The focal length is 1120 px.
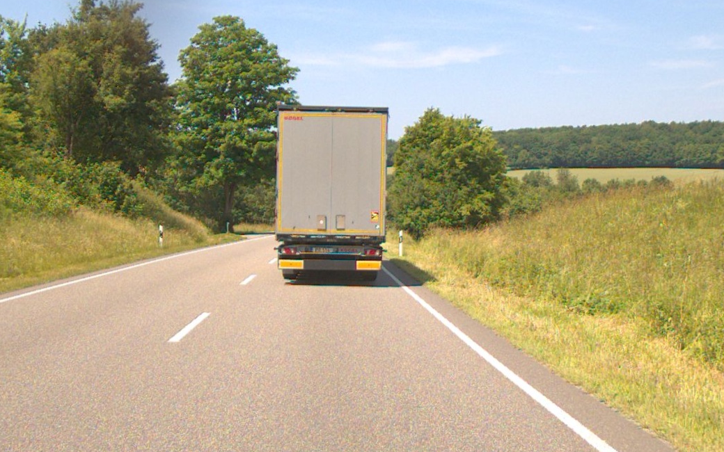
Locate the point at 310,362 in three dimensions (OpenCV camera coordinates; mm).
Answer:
(-544, 1386, 11955)

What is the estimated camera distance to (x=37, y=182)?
51188mm

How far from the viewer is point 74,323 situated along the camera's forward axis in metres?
16.1

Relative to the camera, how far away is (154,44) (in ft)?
231

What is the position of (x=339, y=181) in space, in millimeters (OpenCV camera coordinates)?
(-501, -943, 24879)

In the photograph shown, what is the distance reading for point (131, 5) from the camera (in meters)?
70.1

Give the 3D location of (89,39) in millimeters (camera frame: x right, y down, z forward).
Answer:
(-16597, -10778, 68050)

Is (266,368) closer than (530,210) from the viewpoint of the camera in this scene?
Yes

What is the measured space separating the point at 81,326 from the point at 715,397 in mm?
9105

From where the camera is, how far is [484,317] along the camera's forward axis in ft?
57.3

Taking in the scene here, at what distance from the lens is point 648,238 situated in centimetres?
2579

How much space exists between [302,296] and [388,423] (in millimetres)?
13902

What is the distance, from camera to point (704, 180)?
106 ft

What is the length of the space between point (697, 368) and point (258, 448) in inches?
259

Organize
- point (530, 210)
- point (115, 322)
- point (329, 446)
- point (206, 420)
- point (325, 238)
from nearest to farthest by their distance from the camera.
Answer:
point (329, 446), point (206, 420), point (115, 322), point (325, 238), point (530, 210)

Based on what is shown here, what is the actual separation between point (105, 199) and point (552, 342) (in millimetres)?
51408

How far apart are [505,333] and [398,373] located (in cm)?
410

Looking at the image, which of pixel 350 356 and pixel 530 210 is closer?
pixel 350 356

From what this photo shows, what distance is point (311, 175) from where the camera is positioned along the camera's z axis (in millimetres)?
24867

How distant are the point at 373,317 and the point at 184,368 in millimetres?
6674

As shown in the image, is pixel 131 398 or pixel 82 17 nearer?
pixel 131 398

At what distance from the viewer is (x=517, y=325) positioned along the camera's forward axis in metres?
15.8

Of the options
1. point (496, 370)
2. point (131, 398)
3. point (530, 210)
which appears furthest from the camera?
point (530, 210)
